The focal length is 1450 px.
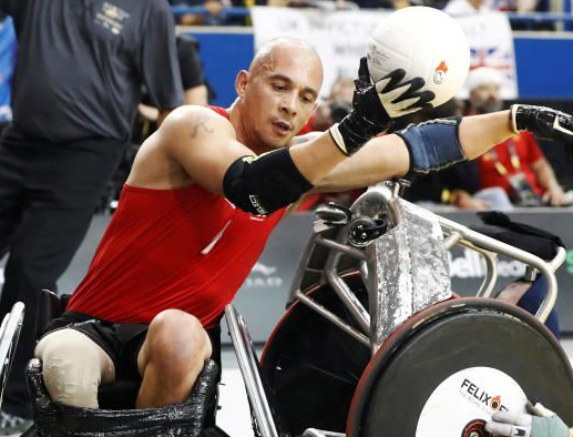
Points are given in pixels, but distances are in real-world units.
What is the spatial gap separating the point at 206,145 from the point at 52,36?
2.81m

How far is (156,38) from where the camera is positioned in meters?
6.92

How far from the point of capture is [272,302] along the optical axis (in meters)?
10.0

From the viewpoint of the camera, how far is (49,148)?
6727 millimetres

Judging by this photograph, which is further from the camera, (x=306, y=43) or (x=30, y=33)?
(x=30, y=33)

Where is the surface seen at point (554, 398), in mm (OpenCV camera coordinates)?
(815, 548, 4379)

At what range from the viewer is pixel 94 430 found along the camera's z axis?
13.5 feet

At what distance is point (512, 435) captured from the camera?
422cm

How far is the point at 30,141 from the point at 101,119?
0.34m

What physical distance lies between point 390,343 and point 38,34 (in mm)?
3232

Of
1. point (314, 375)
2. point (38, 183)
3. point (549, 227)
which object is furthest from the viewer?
point (549, 227)

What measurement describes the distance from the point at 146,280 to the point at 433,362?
3.02 ft

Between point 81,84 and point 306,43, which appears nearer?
point 306,43

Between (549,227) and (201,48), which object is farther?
(201,48)

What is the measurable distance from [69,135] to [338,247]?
2327 mm

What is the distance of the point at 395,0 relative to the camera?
552 inches

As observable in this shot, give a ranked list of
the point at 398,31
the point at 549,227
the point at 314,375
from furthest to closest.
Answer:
the point at 549,227
the point at 314,375
the point at 398,31

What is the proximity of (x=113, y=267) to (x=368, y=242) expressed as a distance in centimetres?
79

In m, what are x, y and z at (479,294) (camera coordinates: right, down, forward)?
(0.64, 0.25, 4.80)

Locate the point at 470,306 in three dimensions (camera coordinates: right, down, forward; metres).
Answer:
(0.55, 0.26, 4.31)

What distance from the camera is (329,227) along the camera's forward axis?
4847mm

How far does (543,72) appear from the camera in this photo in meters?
14.7

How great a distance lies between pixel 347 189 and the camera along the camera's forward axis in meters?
4.68
